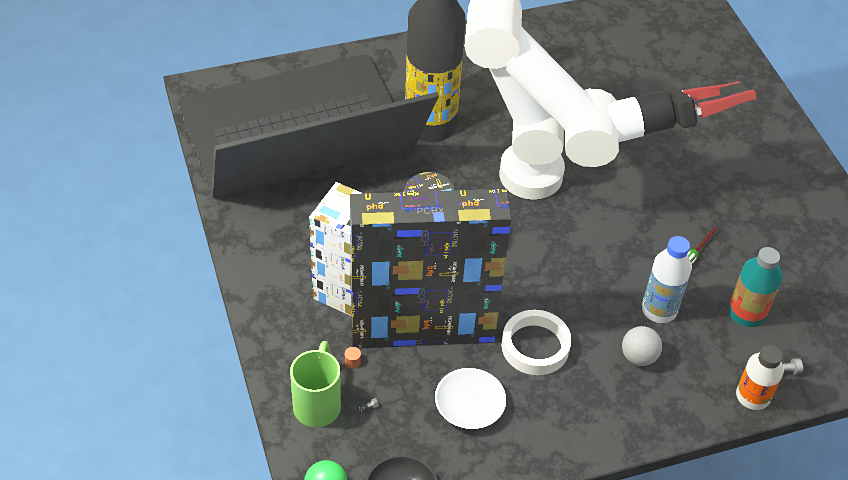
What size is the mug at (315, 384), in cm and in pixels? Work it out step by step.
True size ~ 10.5 cm
Edges: (314, 350), (317, 426)
Size in the image = sqrt((317 - 314)**2 + (426 - 350)**2) = 76 px
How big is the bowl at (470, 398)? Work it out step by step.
True size ~ 9.8 cm
Edges: (435, 398), (505, 398)
Size in the image = 505 - 435 = 70 px
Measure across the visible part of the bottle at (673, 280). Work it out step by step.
True size ~ 5.2 cm
Edges: (650, 274), (686, 284)
Size in the image = sqrt((686 - 650)**2 + (284 - 274)**2) = 37 px
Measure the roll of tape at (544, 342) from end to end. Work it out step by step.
True size ~ 9.8 cm
Edges: (502, 342), (570, 342)
Size in the image = 570 - 502 = 68 px
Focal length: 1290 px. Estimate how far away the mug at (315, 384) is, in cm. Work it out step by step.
Distance from the camera = focal length * true size / size in the image = 1290 * 10.5 / 76 = 178.2 cm
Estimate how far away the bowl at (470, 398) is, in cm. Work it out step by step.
Distance from the camera = focal length * true size / size in the image = 1290 * 9.8 / 70 = 180.6 cm
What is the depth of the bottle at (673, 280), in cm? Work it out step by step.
Distance from the camera = focal length * true size / size in the image = 1290 * 5.2 / 37 = 181.3 cm
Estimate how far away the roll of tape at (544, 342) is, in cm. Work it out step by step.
Distance from the camera = focal length * true size / size in the image = 1290 * 9.8 / 68 = 185.9 cm
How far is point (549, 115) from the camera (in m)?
1.961
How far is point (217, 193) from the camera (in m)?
2.012
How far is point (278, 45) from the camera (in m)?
3.215
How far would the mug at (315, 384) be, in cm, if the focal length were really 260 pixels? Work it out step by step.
Distance from the camera = focal length * true size / size in the image = 260 * 10.5 / 76 = 35.9 cm
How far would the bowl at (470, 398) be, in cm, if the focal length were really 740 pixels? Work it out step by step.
Distance from the camera = focal length * true size / size in the image = 740 * 9.8 / 70 = 103.6 cm
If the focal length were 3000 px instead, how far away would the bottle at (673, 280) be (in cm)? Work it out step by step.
Distance from the camera = focal length * true size / size in the image = 3000 * 5.2 / 37 = 421.6 cm
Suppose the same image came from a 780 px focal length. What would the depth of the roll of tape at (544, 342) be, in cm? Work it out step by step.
Distance from the camera = focal length * true size / size in the image = 780 * 9.8 / 68 = 112.4 cm
